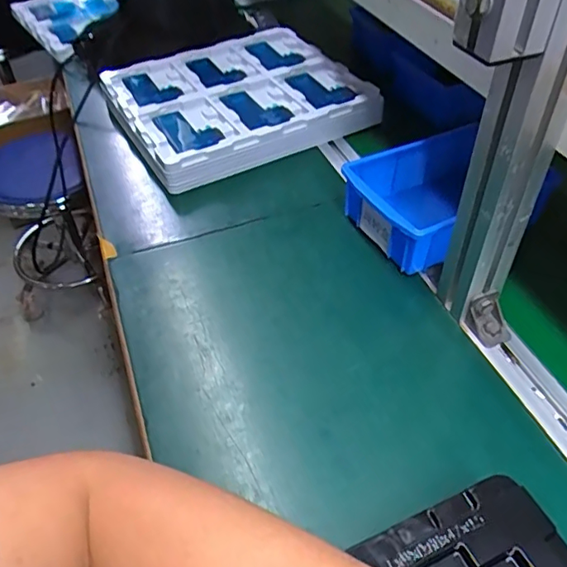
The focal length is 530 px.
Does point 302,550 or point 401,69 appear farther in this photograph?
point 401,69

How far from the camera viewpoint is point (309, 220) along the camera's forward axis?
2.003 ft

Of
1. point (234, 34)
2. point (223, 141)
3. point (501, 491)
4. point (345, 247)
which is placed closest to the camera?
point (501, 491)

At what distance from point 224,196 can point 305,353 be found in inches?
10.12

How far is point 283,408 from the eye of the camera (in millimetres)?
447

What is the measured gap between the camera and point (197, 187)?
2.155 ft

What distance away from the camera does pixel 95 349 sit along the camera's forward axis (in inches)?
54.62

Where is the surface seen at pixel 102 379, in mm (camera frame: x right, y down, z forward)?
(-458, 243, 1347)

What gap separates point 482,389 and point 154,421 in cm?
27.7

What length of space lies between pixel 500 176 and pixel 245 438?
0.920 feet

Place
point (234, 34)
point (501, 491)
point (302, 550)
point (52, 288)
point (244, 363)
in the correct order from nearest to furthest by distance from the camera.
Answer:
1. point (302, 550)
2. point (501, 491)
3. point (244, 363)
4. point (234, 34)
5. point (52, 288)

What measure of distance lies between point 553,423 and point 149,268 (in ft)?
1.32

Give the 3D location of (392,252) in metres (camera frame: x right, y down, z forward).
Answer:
(0.111, -0.032, 0.544)

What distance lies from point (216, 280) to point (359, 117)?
323 mm

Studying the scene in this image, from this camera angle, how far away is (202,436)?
0.43 m

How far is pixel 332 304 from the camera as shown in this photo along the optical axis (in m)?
0.52

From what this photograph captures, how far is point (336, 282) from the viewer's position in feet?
1.77

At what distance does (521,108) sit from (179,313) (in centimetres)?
33.9

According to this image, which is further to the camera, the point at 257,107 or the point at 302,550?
the point at 257,107

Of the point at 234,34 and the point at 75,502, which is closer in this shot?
the point at 75,502

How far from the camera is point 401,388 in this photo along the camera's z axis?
0.46m

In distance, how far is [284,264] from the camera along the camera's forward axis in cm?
55.5

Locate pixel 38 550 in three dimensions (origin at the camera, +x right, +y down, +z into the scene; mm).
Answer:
(-127, 138, 276)
